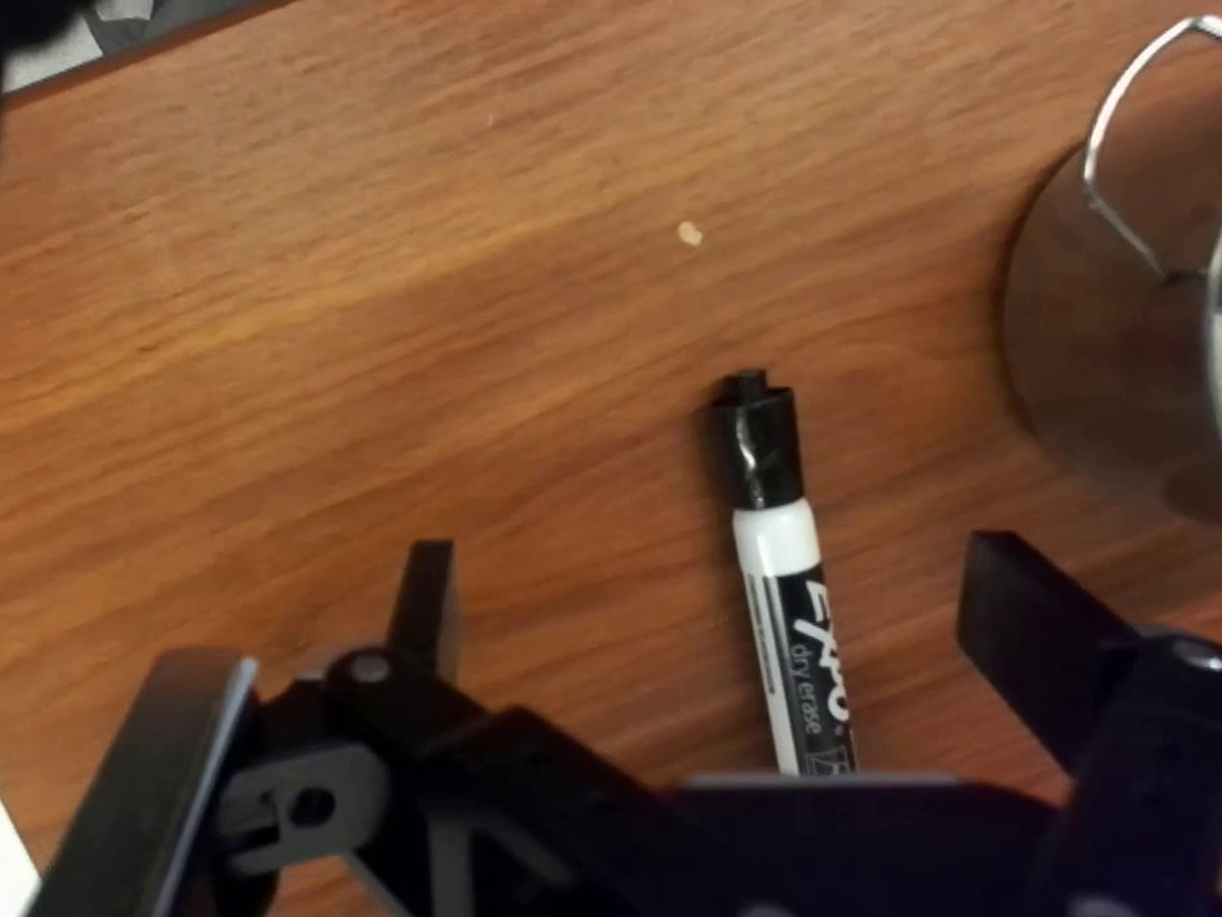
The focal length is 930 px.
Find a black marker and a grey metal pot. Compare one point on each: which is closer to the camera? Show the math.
Black marker: pixel (797, 610), depth ≈ 18.7 cm
Grey metal pot: pixel (1116, 344), depth ≈ 15.8 cm
Comparison: 15.8 < 18.7
Closer: grey metal pot
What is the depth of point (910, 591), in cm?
21.4
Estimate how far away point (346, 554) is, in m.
0.205
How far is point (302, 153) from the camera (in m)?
0.190
